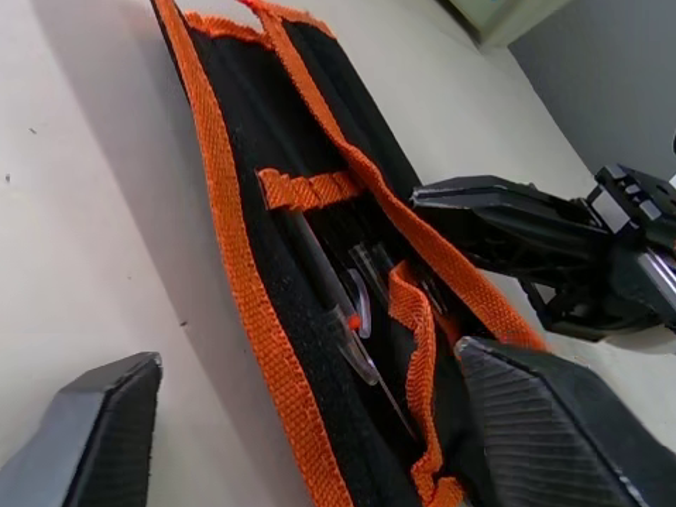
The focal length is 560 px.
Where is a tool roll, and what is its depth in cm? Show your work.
Location: (357, 302)
Edges: (263, 2), (458, 502)
Apparent span = √((458 - 263)² + (502 - 2)²) = 537 px
Actual span ≈ 17.3 cm
Depth = focal length · actual span / apparent span = 560 · 17.3 / 537 = 18.0 cm
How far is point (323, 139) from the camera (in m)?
0.185
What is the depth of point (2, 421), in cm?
9.3
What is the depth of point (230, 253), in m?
0.124
